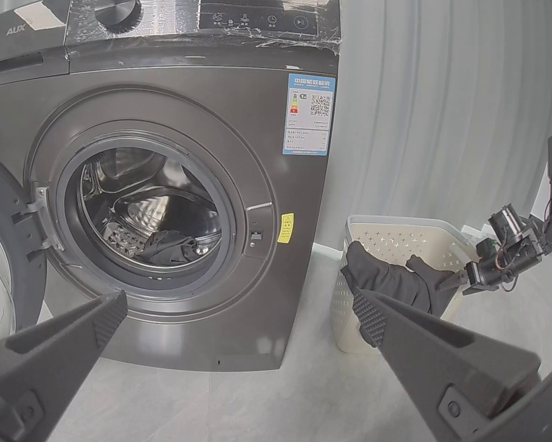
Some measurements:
Operator: Depth to the point at (392,52), please.
A: 52 centimeters
B: 79 centimeters
Robot: B
Operator: Which one is more in the foreground, the point at (359,15) or the point at (201,87)?
A: the point at (359,15)
B: the point at (201,87)
Robot: B
Operator: What distance separates the point at (43,284) from the camera?
A: 33 centimeters
B: 16 centimeters
C: 11 centimeters
D: 23 centimeters
Robot: A
Operator: Measure how far the point at (201,87) and the point at (284,344) are from each other.
A: 27 centimeters
B: 123 centimeters
C: 58 centimeters
D: 13 centimeters
Robot: C
